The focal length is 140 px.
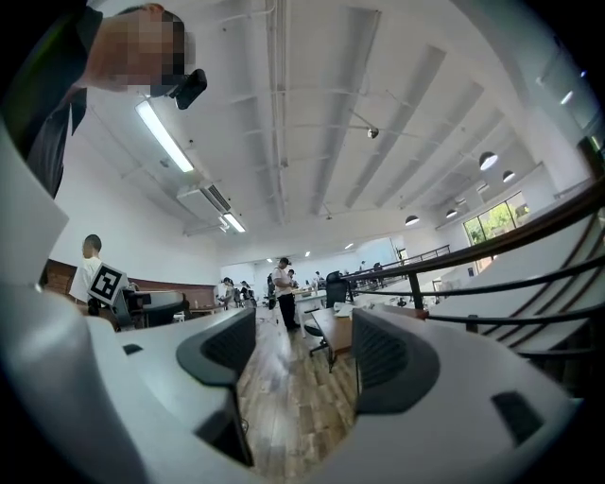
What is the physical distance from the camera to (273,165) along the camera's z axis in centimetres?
265.5

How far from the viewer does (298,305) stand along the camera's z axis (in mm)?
2637

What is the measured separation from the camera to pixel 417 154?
10.081 ft

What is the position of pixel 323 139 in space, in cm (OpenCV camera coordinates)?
(44.5, -204.3, 255.3)

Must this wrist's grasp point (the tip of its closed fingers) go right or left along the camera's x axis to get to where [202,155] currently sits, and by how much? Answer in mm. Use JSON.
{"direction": "left", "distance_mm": 1809}

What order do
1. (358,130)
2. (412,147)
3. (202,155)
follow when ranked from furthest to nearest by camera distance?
(412,147), (358,130), (202,155)

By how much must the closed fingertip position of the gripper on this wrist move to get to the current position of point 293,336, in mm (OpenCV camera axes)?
(-170, 1961, 2491)

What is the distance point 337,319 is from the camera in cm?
102.7

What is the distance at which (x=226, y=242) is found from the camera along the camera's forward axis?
5.045 metres

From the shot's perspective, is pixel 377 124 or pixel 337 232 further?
pixel 337 232

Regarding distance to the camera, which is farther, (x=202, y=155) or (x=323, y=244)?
(x=323, y=244)

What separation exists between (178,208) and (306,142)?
339.9cm

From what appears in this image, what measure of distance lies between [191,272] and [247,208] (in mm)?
2458

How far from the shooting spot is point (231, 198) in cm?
341.6

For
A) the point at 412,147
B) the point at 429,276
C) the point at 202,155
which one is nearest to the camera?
the point at 202,155

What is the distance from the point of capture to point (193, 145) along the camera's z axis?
180.9 centimetres

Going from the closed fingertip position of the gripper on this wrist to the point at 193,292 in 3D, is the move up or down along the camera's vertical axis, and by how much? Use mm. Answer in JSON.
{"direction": "down", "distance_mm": 1469}

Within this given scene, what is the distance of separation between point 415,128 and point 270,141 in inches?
129.63

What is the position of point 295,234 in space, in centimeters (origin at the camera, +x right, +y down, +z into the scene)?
(-24.9, -14.5, 527.3)

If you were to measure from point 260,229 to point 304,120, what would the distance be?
12.960 feet

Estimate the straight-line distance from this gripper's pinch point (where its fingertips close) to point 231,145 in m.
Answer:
2.921

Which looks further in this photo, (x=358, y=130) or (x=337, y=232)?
(x=337, y=232)

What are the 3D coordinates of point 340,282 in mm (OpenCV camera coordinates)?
(571, 641, 2004)

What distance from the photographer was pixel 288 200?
4290 millimetres

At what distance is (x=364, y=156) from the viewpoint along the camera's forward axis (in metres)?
3.197

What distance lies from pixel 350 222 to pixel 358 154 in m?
2.822

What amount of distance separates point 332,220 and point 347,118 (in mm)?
3765
